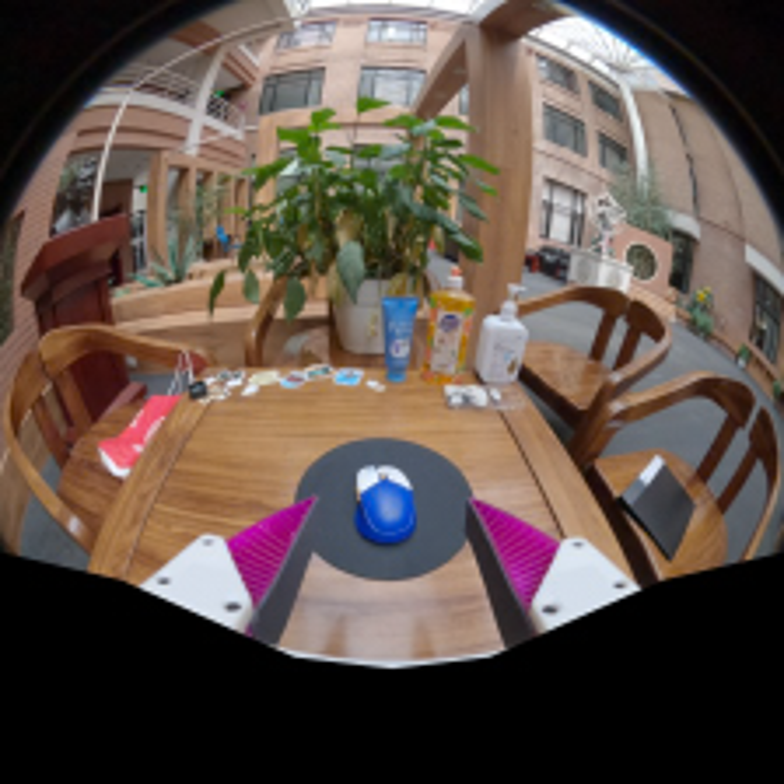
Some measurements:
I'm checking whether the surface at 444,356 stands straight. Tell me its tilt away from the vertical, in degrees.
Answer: Approximately 5°
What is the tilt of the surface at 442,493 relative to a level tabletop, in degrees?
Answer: Approximately 0°
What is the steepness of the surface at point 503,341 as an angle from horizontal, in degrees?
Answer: Approximately 86°
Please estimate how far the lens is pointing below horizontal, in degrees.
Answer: Approximately 33°
